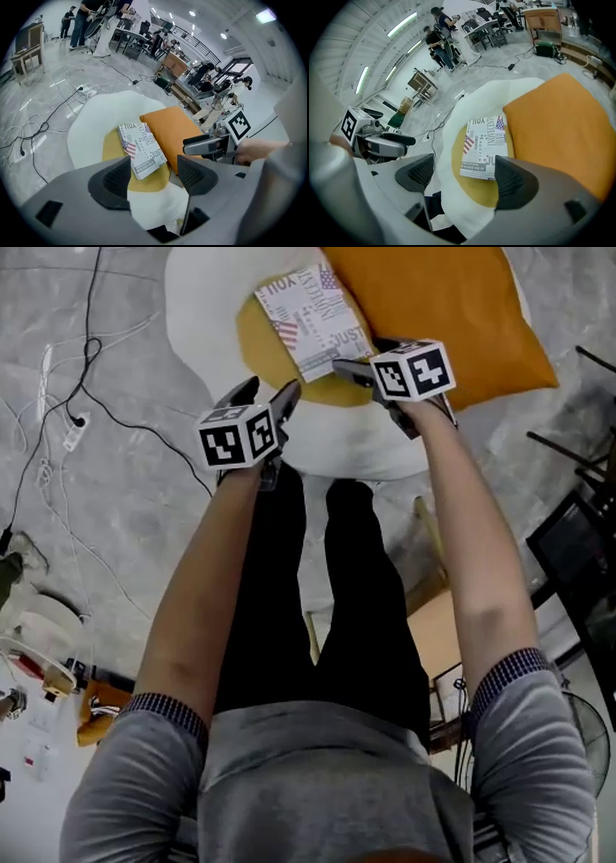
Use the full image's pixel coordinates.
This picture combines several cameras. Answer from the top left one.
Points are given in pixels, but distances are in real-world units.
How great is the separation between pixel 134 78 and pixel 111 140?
115.5 centimetres

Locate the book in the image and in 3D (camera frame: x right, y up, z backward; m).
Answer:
(142, 149), at (-0.048, -0.122, -0.294)

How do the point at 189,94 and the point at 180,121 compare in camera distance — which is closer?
the point at 180,121

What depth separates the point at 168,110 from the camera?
51.0cm

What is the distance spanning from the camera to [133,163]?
23.8 cm

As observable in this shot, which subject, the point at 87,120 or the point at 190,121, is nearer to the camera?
the point at 87,120

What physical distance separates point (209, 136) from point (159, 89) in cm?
135.9

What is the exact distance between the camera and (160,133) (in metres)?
0.396

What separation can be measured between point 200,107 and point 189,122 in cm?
167.8

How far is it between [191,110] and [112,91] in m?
1.738

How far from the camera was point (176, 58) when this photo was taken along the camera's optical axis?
1.315 meters

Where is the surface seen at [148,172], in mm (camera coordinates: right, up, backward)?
(-23, -198, -245)

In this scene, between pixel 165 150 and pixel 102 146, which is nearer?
pixel 102 146

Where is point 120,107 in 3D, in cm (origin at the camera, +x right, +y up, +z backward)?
(-17.6, 7.1, -35.8)

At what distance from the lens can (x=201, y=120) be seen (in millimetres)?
1743

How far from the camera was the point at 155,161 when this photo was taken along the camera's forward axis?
28.8 centimetres

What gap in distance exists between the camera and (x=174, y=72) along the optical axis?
1.549 metres

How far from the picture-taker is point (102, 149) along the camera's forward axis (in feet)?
0.789
